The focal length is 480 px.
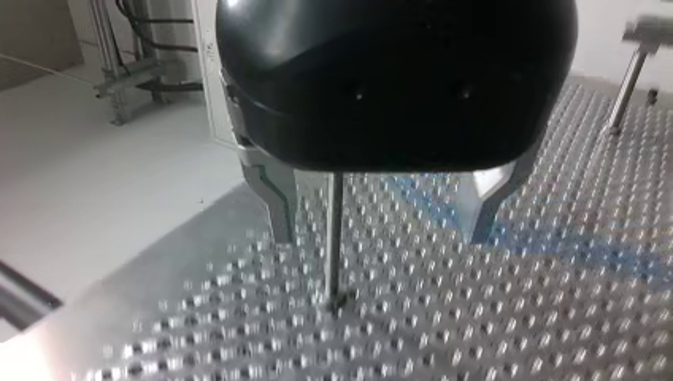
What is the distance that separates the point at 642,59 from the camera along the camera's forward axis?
1.522 feet

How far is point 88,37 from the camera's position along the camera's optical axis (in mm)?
2395

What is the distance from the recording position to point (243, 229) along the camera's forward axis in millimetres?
357

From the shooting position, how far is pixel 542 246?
1.166 ft

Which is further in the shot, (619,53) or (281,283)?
(619,53)

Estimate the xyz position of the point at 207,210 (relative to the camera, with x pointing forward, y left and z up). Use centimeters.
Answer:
(37.4, 10.4, -0.4)

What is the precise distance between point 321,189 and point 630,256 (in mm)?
238

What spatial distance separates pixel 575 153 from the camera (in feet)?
1.541

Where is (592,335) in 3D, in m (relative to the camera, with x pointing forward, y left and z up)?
(0.291, -0.151, -0.078)

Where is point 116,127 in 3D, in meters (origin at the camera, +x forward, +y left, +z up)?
(1.928, 0.897, 0.309)

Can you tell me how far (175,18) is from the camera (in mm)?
1922

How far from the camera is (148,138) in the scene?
1.863 m

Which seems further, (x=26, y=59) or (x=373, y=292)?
(x=26, y=59)

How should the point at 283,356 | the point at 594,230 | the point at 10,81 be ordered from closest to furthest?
1. the point at 283,356
2. the point at 594,230
3. the point at 10,81

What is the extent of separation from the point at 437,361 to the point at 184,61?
79.04 inches

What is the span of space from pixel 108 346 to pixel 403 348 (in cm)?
16.6

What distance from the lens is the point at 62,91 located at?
2.195 metres

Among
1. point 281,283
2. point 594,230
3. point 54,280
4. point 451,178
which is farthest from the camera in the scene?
point 54,280

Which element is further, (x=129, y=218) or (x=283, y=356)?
(x=129, y=218)

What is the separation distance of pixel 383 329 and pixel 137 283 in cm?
15.9

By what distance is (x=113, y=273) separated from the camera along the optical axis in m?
0.316

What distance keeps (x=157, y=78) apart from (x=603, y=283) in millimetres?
2053

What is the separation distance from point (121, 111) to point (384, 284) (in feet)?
6.256
